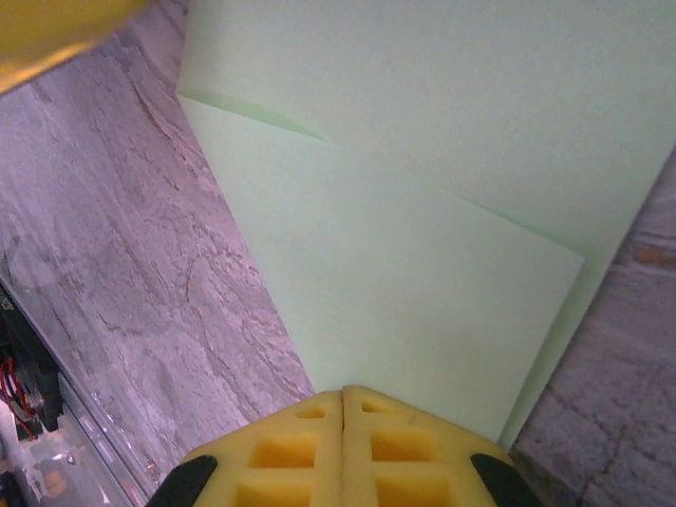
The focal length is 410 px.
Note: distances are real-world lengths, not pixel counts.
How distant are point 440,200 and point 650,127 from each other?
2.9 centimetres

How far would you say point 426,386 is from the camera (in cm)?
7.8

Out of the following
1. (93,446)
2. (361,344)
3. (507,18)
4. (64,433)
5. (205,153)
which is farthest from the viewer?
(64,433)

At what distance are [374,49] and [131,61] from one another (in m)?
0.089

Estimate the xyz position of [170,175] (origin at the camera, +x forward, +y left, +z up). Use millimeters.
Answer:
(123, 50, 23)

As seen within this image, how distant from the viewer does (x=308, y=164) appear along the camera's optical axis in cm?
8.4

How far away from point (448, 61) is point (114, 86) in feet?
0.383

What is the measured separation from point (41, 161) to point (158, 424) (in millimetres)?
138

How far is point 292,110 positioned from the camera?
3.30 inches

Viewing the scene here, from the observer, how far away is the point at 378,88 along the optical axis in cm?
7.0

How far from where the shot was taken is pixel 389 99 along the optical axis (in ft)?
0.227

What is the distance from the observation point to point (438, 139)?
6.5cm

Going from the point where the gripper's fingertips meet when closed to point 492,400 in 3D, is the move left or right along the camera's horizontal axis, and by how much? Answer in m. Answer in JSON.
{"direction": "right", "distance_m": 0.025}

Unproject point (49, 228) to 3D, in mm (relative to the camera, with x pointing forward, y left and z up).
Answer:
(217, 154, 13)

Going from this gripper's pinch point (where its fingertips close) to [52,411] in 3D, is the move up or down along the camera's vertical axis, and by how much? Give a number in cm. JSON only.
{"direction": "down", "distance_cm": 8.1}

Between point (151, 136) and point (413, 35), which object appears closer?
point (413, 35)

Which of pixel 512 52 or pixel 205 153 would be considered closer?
pixel 512 52

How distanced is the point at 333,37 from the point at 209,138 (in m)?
0.046

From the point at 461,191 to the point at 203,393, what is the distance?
118mm

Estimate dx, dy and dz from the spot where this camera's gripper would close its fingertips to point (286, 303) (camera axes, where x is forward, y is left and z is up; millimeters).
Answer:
(7, 14, 23)

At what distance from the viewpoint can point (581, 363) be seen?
0.197ft

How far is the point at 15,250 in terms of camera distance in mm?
281

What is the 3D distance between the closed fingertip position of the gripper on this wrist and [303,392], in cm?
1.6

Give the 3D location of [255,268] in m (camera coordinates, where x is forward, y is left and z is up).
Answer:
(0.106, 0.022, -0.004)

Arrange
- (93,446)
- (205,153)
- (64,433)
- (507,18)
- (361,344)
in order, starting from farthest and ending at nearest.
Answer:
1. (64,433)
2. (93,446)
3. (205,153)
4. (361,344)
5. (507,18)

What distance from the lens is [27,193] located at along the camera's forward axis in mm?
228
